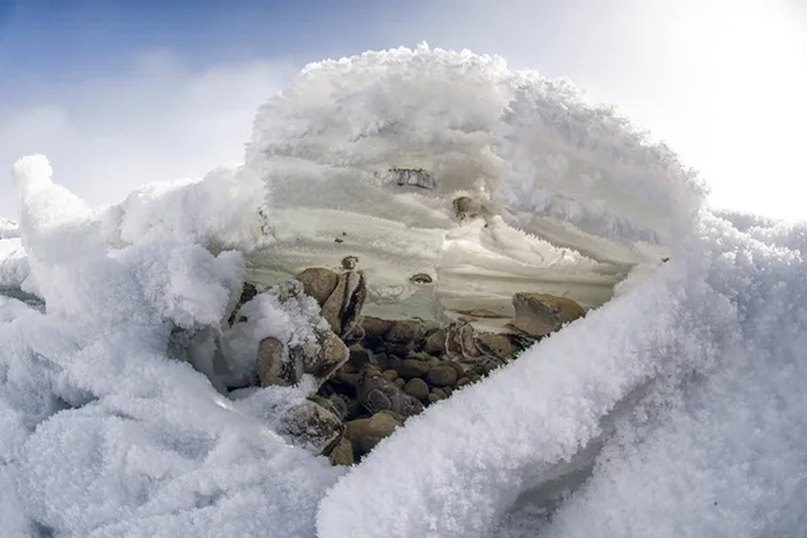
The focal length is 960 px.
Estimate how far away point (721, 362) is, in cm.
189.6
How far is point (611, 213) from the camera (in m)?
2.138
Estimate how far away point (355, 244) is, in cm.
277.3
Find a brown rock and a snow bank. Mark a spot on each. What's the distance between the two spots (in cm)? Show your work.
Brown rock: at (544, 312), depth ~ 262.4 cm
Snow bank: at (468, 151), depth ~ 238.5 cm
Gap in the image plane ~ 46.8 cm
Depth gap = 262.4 - 238.5 = 23.9 cm
Straight-line distance = sqrt(gap in the image plane**2 + depth gap**2) = sqrt(46.8**2 + 23.9**2) = 52.5 cm
